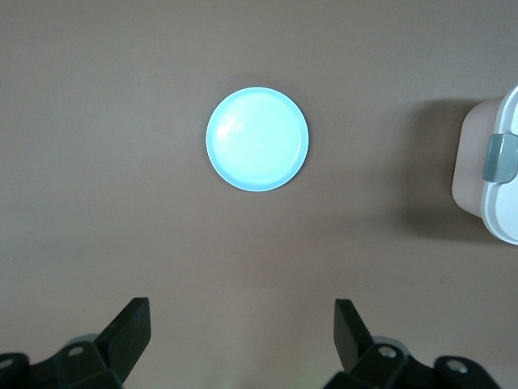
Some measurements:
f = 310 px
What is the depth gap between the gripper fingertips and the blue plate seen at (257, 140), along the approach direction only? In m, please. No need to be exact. 0.43 m forward.
